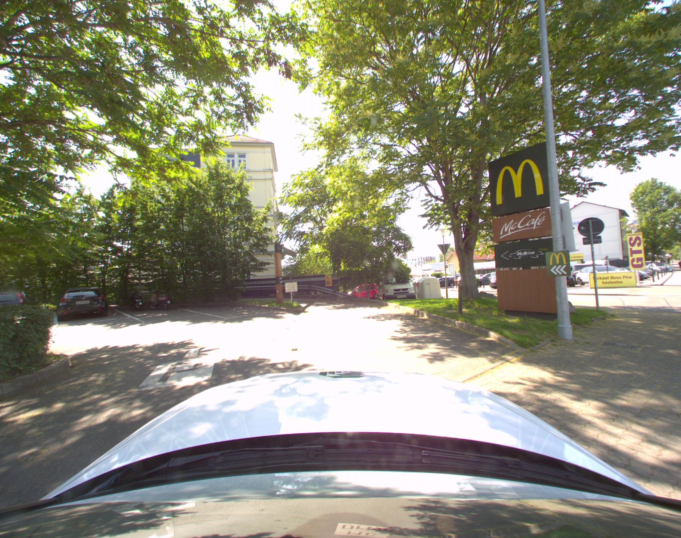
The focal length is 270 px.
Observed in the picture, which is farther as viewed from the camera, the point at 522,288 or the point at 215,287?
the point at 215,287

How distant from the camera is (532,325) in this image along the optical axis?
6033 millimetres

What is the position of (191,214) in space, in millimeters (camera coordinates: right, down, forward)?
(-8980, -3241, 16271)

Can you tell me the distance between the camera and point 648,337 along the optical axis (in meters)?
5.56

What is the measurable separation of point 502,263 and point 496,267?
19 centimetres

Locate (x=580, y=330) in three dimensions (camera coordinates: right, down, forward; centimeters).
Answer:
(544, 138, 623)

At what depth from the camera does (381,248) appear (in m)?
16.8

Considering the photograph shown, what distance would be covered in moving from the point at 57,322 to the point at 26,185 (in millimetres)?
2761

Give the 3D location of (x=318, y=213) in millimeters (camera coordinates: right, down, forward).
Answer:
(-1607, -3958, 19657)

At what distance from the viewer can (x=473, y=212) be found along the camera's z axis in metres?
8.42

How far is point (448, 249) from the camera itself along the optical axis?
17333 millimetres

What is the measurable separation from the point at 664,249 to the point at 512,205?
257 feet

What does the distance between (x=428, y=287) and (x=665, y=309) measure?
32.6 feet

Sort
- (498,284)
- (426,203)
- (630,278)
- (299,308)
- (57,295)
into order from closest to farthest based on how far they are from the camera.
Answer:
(498,284), (426,203), (299,308), (57,295), (630,278)

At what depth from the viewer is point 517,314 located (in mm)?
7420

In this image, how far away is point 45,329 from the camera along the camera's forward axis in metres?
4.69

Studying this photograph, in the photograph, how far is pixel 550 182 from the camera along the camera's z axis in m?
5.60

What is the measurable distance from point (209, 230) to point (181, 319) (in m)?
5.90

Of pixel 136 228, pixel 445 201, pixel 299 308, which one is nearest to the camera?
pixel 445 201

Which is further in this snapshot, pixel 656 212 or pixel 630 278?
pixel 656 212

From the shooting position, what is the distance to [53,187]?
3.93m

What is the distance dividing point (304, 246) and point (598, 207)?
2607 inches

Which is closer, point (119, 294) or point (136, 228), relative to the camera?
point (136, 228)
